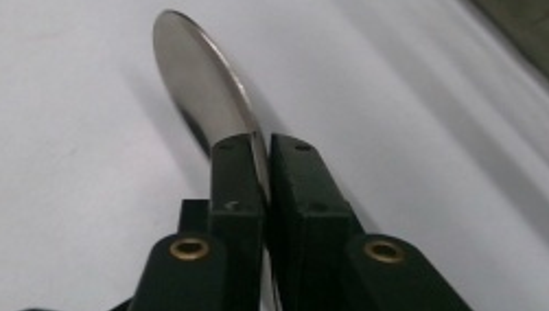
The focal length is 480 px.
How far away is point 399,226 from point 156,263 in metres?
0.072

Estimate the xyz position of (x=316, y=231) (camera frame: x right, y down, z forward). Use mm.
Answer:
(6, 11, 71)

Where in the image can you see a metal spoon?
(197,77)

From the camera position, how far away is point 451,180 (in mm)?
123

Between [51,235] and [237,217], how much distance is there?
61 mm

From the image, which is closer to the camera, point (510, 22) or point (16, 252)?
point (16, 252)

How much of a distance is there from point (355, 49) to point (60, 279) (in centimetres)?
9.7

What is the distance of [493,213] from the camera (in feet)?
0.394

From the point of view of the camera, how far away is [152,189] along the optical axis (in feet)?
0.376

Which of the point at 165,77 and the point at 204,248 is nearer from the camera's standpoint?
the point at 204,248

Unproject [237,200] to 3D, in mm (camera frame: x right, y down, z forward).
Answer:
(-6, 7, 74)

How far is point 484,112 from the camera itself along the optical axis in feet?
0.433

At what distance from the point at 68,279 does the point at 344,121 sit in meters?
0.078

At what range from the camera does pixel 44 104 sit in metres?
0.120

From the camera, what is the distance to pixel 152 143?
11.9 centimetres

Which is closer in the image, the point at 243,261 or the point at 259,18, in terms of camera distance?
the point at 243,261

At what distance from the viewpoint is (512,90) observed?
0.445 ft

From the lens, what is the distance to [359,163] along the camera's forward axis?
4.86 inches
